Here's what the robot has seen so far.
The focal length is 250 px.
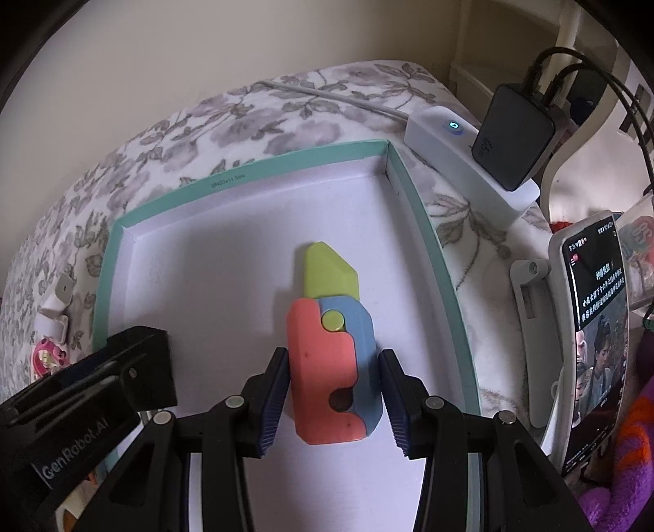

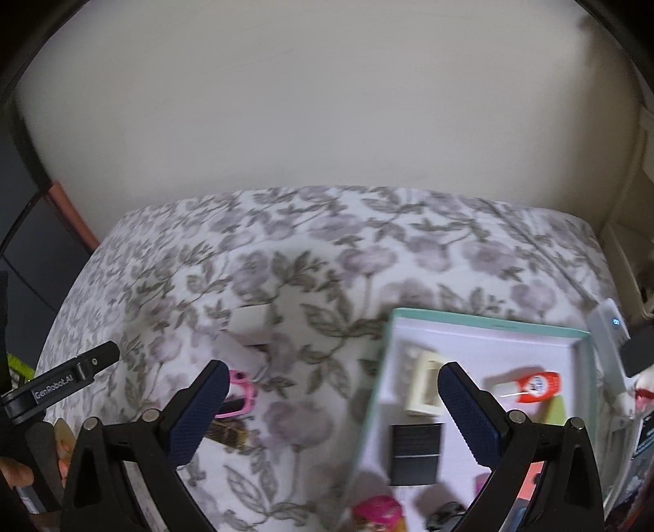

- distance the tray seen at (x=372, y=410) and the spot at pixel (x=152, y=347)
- Somewhere around 303mm.
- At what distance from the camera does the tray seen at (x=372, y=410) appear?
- It's roughly 178mm from the lens.
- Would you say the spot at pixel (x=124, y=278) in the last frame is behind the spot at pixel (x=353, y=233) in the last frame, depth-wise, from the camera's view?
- yes
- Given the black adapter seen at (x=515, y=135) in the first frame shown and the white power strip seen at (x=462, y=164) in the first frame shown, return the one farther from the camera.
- Farther: the white power strip
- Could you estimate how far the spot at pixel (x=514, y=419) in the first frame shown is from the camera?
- Maybe 58mm.
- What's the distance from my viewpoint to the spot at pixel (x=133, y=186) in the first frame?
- I'd estimate 205mm.
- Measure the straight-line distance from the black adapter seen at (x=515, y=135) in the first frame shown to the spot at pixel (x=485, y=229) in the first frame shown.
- It comes to 72mm.
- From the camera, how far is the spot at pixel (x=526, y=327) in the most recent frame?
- About 185mm.
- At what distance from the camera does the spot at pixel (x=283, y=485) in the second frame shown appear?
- I'd say 171mm.
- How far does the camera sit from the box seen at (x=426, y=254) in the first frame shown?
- The camera is 132mm from the box seen at (x=426, y=254) in the first frame shown.
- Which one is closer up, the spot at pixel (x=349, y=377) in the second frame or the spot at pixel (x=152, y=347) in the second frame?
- the spot at pixel (x=349, y=377) in the second frame
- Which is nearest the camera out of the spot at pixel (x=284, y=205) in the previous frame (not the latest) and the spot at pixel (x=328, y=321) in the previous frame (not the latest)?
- The spot at pixel (x=328, y=321) in the previous frame (not the latest), it seems.
